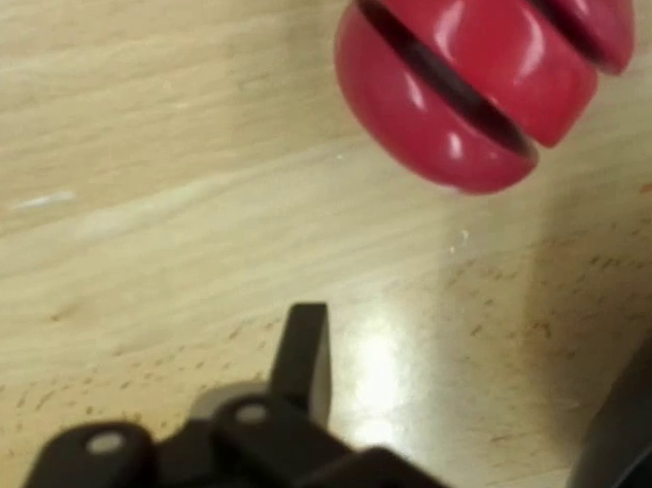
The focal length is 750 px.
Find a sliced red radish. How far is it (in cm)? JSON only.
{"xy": [484, 50], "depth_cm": 13.5}
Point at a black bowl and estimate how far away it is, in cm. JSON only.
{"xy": [649, 388], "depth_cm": 19.6}
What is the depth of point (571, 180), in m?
0.196
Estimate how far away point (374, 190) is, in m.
0.196
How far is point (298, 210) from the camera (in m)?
0.198
